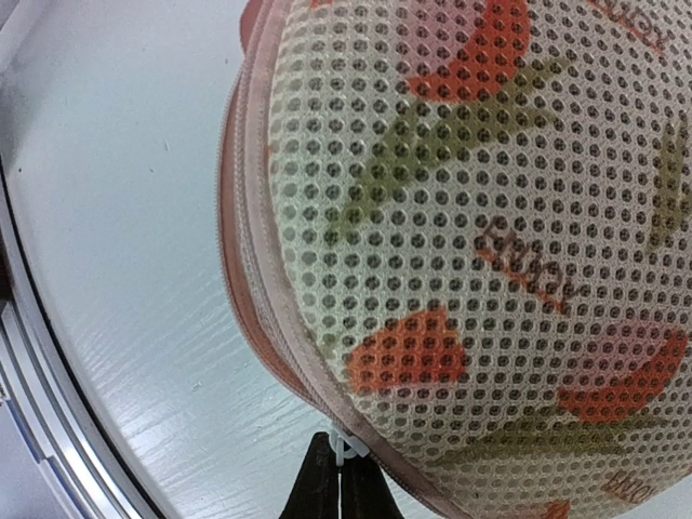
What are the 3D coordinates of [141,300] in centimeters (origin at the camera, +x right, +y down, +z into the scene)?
(-8.8, 1.8, 14.9)

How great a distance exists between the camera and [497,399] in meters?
0.061

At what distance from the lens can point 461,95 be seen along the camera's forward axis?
5.6 centimetres

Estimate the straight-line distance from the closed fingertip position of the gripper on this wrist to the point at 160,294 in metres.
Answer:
0.100

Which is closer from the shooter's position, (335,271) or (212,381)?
(335,271)

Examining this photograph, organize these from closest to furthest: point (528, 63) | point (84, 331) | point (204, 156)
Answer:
point (528, 63)
point (204, 156)
point (84, 331)

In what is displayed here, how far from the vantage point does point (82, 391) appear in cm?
16.6

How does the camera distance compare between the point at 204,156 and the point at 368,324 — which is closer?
the point at 368,324

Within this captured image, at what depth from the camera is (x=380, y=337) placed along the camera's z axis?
0.064 m

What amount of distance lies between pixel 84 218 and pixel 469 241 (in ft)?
0.599

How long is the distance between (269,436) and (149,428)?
0.224ft

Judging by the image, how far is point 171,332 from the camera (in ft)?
0.478

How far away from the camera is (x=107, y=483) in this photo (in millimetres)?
152

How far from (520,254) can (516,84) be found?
2.9 centimetres

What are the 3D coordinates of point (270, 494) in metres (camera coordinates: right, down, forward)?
(-0.029, 0.101, 0.137)

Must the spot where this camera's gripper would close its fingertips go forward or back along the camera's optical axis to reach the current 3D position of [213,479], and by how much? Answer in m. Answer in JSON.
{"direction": "forward", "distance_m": 0.051}

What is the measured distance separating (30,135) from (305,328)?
0.801ft

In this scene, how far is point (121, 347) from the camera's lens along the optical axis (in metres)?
0.155

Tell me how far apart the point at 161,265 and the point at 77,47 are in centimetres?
16.1

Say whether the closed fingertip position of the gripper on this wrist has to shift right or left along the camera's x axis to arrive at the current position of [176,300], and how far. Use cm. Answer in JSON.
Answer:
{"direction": "left", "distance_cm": 6.8}

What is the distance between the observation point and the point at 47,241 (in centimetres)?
17.0

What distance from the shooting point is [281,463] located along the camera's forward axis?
135mm

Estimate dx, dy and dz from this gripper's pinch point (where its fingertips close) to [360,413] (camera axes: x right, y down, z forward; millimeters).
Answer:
(4, -22, -27)

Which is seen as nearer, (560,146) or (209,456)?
(560,146)

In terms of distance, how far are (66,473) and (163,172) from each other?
0.198 meters

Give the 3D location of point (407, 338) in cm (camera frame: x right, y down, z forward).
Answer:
(1.2, 1.4, 6.4)

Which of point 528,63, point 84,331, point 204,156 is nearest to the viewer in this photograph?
point 528,63
